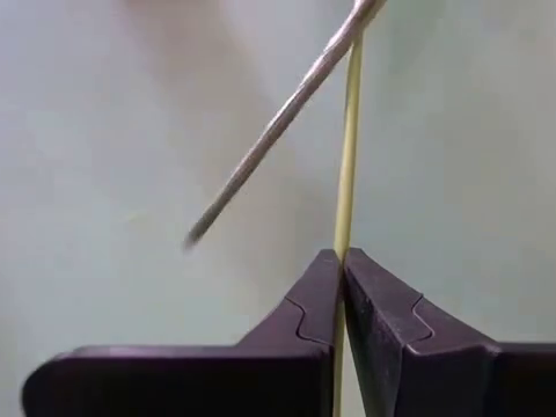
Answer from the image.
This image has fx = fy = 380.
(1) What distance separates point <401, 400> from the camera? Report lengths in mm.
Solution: 59
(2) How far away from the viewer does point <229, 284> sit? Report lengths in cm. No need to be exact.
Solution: 23
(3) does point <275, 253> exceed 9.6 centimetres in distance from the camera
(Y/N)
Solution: Y
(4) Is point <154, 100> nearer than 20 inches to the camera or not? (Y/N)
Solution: Y
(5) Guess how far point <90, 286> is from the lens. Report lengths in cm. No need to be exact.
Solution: 27
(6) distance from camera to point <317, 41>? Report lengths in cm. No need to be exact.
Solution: 22
